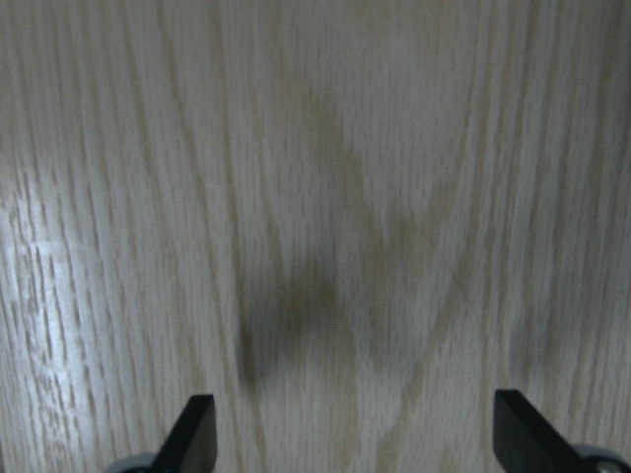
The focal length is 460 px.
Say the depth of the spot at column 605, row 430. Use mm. 195 millimeters
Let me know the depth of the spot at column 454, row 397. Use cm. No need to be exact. 19 centimeters
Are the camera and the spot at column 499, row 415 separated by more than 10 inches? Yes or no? no
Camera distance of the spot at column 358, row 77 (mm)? 166 millimeters
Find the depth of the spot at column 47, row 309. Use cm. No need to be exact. 18 centimeters
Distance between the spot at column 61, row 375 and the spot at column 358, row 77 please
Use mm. 163 millimeters
